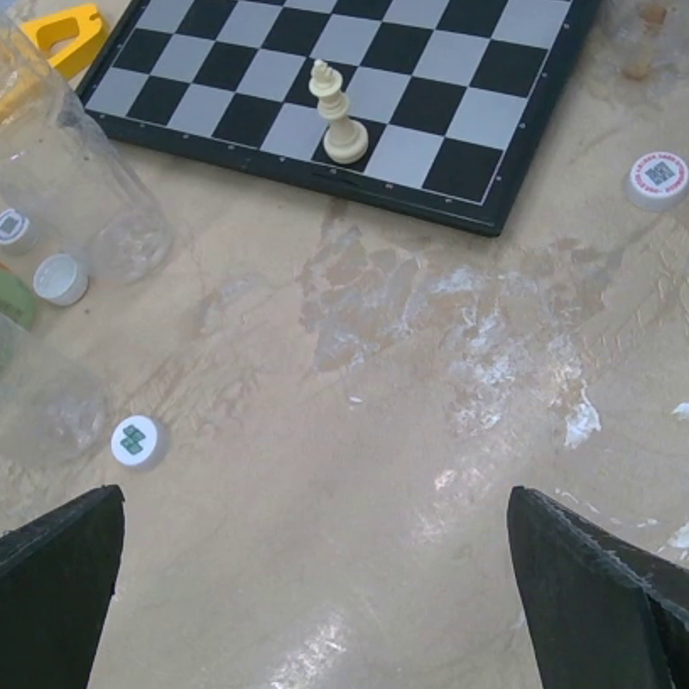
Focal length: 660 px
**Question:** If I'm facing the camera, should I look to my right or left of the cap located at column 139, row 443 to find the bottle located at column 4, row 110?
(A) left
(B) right
**Answer:** (B)

**Question:** If the robot turned its wrist camera as little as possible so that the bottle located at column 4, row 110 ended up dead centre, would it turn left or right?
(A) right
(B) left
**Answer:** (B)

**Question:** Scanning the photo from its right edge to its left, does the centre come after or before the cap located at column 139, row 443?
(A) before
(B) after
**Answer:** (A)

**Question:** After a vertical flip of this frame, where would the black-and-silver chessboard located at column 453, row 65 appear: right or left?
(A) right
(B) left
**Answer:** (A)

